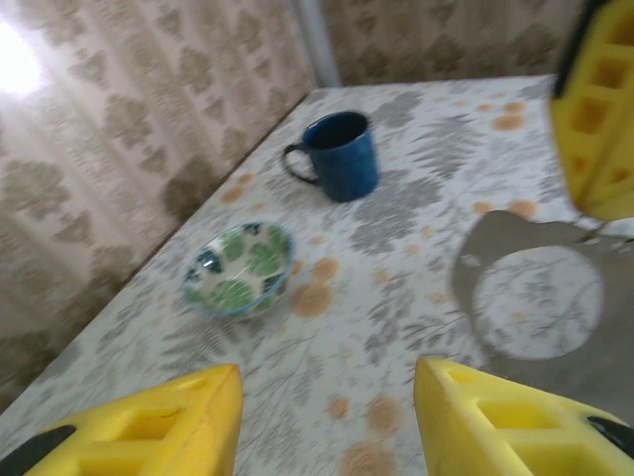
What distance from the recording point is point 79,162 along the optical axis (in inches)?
18.29

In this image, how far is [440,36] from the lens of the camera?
0.664 meters

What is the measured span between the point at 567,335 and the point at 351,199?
0.924ft

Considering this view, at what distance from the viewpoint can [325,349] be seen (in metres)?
0.358

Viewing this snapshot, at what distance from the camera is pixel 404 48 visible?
711 mm

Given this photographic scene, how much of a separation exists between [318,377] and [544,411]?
11.47 inches

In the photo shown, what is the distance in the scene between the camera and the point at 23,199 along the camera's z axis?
1.384 ft

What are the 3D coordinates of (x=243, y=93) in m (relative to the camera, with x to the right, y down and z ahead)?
(-0.134, -0.251, 0.667)

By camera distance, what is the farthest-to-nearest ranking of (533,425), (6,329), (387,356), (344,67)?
(344,67) → (6,329) → (387,356) → (533,425)

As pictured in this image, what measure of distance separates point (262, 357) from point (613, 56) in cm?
34.2

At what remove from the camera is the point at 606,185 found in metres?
0.112

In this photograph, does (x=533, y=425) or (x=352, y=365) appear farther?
(x=352, y=365)

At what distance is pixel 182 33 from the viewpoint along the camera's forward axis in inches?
21.80

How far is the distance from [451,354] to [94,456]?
0.303m

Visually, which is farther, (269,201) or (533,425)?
(269,201)

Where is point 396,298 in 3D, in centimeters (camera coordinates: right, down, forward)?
(7.4, 5.8, 37.4)

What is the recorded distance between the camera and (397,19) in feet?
2.229

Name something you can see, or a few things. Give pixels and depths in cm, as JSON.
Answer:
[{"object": "mug", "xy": [337, 154], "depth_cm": 44.5}]
